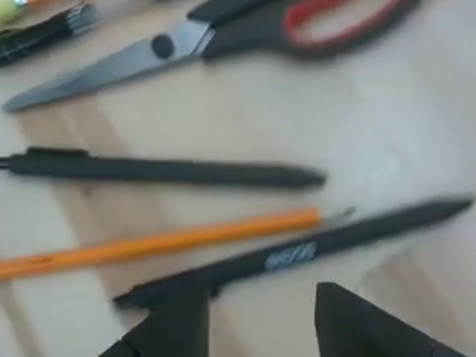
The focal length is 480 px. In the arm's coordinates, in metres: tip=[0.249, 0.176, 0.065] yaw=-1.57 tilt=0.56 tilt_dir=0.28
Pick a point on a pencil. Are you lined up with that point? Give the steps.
Pencil: pixel (138, 248)
Spot straight below the gripper: (282, 302)
Offset right in the image ~ -0.059 m
Offset up in the image ~ 0.022 m
Image right, in the arm's axes = (cos(yaw), sin(yaw)) = (cos(-1.57), sin(-1.57)) = (0.001, -1.000)
Image up, in the arm's axes = (-sin(yaw), cos(yaw)) = (1.000, 0.001)
Move = offset right * image right + offset up * image up = -0.059 * (0.001, -1.000) + 0.022 * (1.000, 0.001) = (0.022, 0.059) m
New position = tip + move = (0.249, 0.176) + (0.022, 0.059) = (0.271, 0.235) m
Length of the move = sqrt(0.022**2 + 0.059**2) = 0.063 m
Lined up (within 0.02 m)? 0.063 >= 0.02, so no
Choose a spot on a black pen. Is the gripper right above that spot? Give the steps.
Black pen: pixel (294, 252)
Spot straight below the gripper: (282, 302)
Offset right in the image ~ 0.005 m
Offset up in the image ~ 0.020 m
Image right, in the arm's axes = (cos(yaw), sin(yaw)) = (cos(-1.57), sin(-1.57)) = (0.001, -1.000)
Image up, in the arm's axes = (-sin(yaw), cos(yaw)) = (1.000, 0.001)
Move = offset right * image right + offset up * image up = 0.005 * (0.001, -1.000) + 0.020 * (1.000, 0.001) = (0.020, -0.005) m
New position = tip + move = (0.249, 0.176) + (0.020, -0.005) = (0.269, 0.171) m
Length of the move = sqrt(0.020**2 + (-0.005)**2) = 0.021 m
Lined up (within 0.02 m)? 0.021 >= 0.02, so no
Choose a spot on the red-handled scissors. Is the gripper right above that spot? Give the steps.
Red-handled scissors: pixel (251, 18)
Spot straight below the gripper: (282, 302)
Offset right in the image ~ -0.012 m
Offset up in the image ~ 0.121 m
Image right, in the arm's axes = (cos(yaw), sin(yaw)) = (cos(-1.57), sin(-1.57)) = (0.001, -1.000)
Image up, in the arm's axes = (-sin(yaw), cos(yaw)) = (1.000, 0.001)
Move = offset right * image right + offset up * image up = -0.012 * (0.001, -1.000) + 0.121 * (1.000, 0.001) = (0.121, 0.012) m
New position = tip + move = (0.249, 0.176) + (0.121, 0.012) = (0.370, 0.188) m
Length of the move = sqrt(0.121**2 + 0.012**2) = 0.122 m
Lined up (within 0.02 m)? 0.122 >= 0.02, so no
